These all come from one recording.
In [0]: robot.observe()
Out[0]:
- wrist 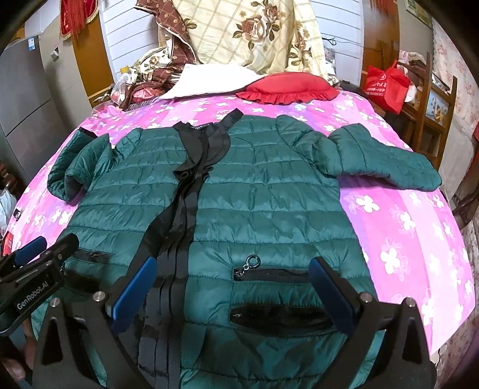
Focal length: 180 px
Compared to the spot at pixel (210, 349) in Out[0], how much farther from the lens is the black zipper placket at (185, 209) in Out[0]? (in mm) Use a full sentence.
The depth gap between the spot at pixel (210, 349) in Out[0] and the farther black zipper placket at (185, 209) in Out[0] is 108 millimetres.

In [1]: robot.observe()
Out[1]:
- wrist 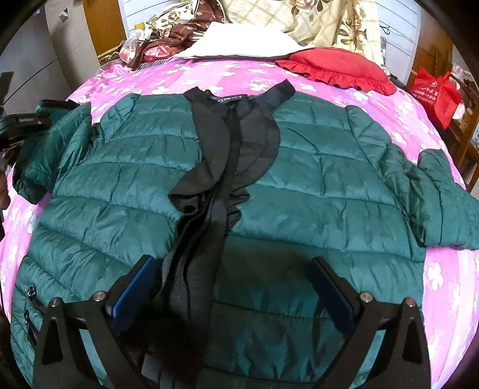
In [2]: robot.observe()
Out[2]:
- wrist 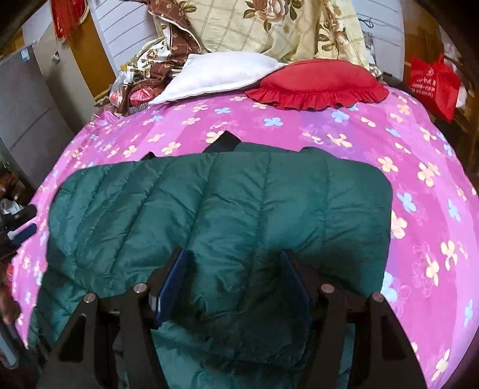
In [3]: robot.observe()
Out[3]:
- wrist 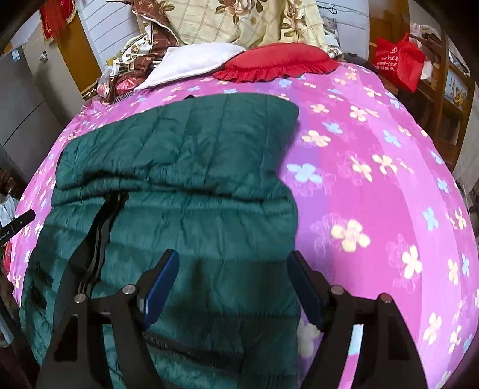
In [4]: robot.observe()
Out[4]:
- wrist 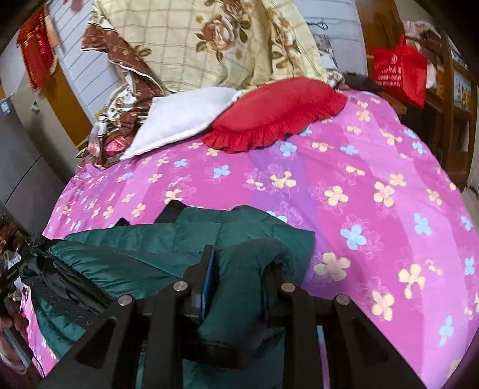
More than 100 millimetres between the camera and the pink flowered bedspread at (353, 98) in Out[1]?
yes

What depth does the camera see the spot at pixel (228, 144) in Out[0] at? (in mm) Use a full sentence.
The estimated depth of the spot at pixel (228, 144) in Out[0] from the camera is 330 millimetres.

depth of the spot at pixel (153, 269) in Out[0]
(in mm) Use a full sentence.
The camera sees the spot at pixel (153, 269) in Out[0] at a depth of 104 millimetres.

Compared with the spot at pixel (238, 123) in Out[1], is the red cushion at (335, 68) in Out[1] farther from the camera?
yes

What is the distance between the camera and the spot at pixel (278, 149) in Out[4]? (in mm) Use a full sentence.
Measured from the camera, the spot at pixel (278, 149) in Out[4] is 353 millimetres away.

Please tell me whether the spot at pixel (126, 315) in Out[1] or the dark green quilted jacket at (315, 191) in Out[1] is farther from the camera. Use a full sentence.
Of the spot at pixel (126, 315) in Out[1] and the dark green quilted jacket at (315, 191) in Out[1], the more remote from the camera is the dark green quilted jacket at (315, 191) in Out[1].

